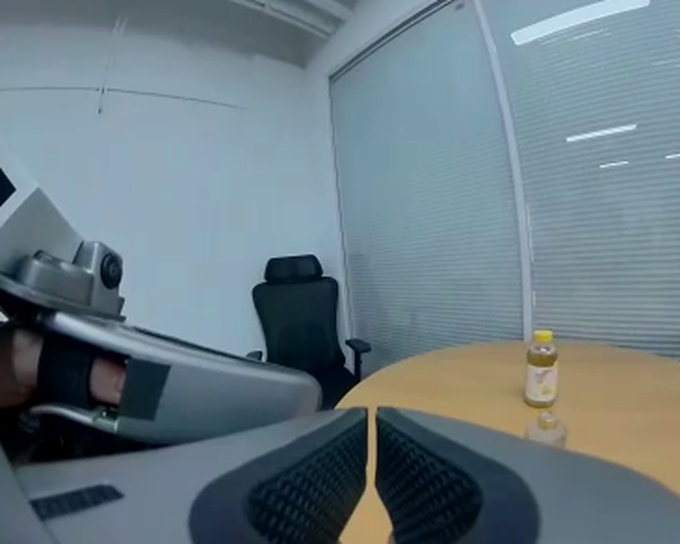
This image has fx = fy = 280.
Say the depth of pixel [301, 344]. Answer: 5.4 ft
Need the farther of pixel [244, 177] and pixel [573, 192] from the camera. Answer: pixel [244, 177]
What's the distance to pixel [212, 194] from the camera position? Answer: 5.1 ft
